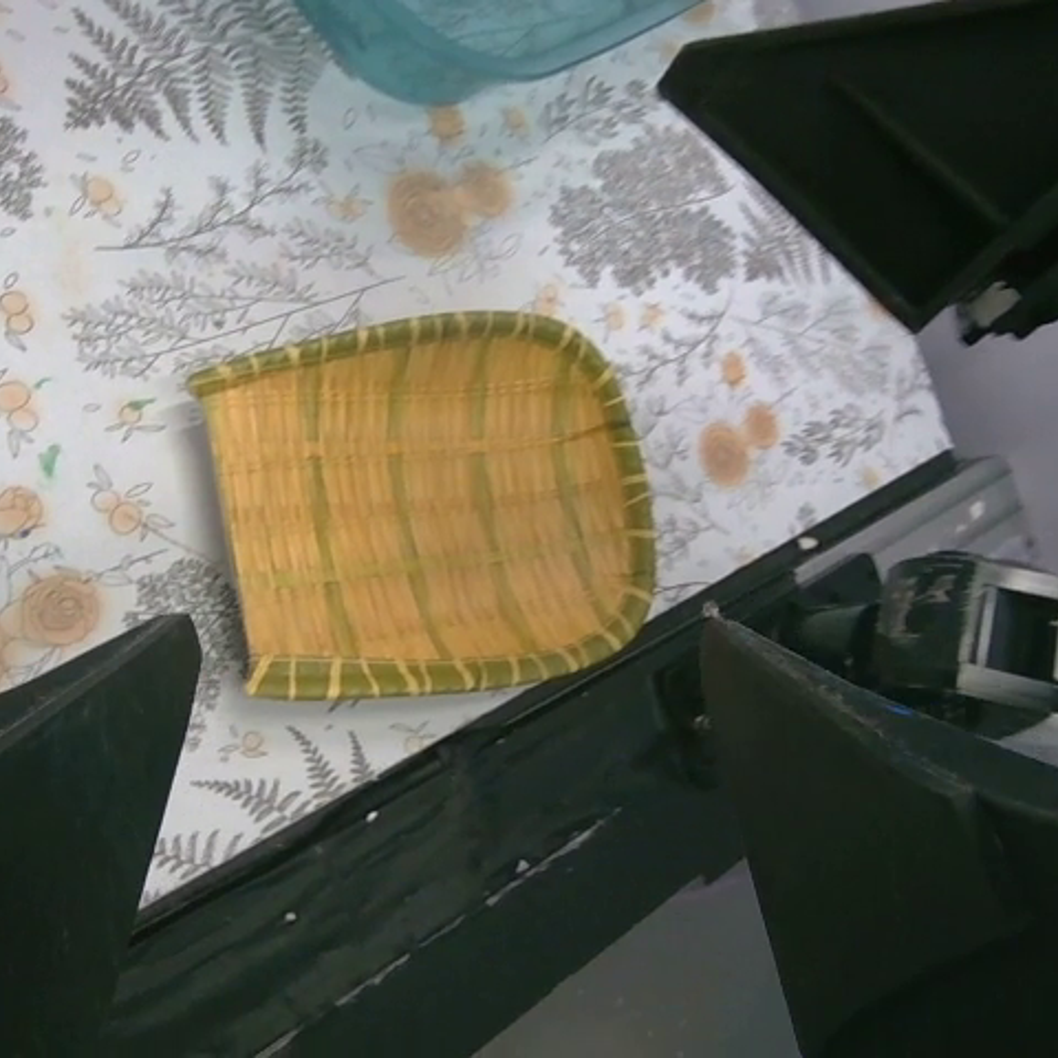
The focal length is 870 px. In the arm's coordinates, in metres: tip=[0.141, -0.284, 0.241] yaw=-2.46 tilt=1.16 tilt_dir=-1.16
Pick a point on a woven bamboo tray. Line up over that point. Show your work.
Woven bamboo tray: pixel (435, 486)
Where the gripper would land: (149, 683)
Error right in the picture ≈ 0.117 m
Error up in the picture ≈ 0.093 m
Picture right, in the arm's axes = (cos(yaw), sin(yaw)) = (cos(-2.46), sin(-2.46)) = (-0.777, -0.630)
Picture up, in the arm's axes = (-sin(yaw), cos(yaw)) = (0.630, -0.777)
Move = error right × picture right + error up × picture up = 0.117 × (-0.777, -0.630) + 0.093 × (0.630, -0.777) = (-0.032, -0.146) m
Target = tip + move = (0.141, -0.284) + (-0.032, -0.146) = (0.109, -0.430) m
Length of the move = √((-0.032)² + (-0.146)²) = 0.149 m
Lined up already (within 0.02 m)? 0.149 ≥ 0.02, so no
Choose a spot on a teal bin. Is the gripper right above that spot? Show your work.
Teal bin: pixel (424, 54)
Where the gripper would land: (149, 683)
Error right in the picture ≈ 0.070 m
Error up in the picture ≈ 0.254 m
Picture right, in the arm's axes = (cos(yaw), sin(yaw)) = (cos(-2.46), sin(-2.46)) = (-0.777, -0.630)
Picture up, in the arm's axes = (-sin(yaw), cos(yaw)) = (0.630, -0.777)
Move = error right × picture right + error up × picture up = 0.070 × (-0.777, -0.630) + 0.254 × (0.630, -0.777) = (0.106, -0.241) m
Target = tip + move = (0.141, -0.284) + (0.106, -0.241) = (0.247, -0.525) m
Length of the move = √(0.106² + (-0.241)²) = 0.263 m
Lined up (within 0.02 m)? 0.263 ≥ 0.02, so no
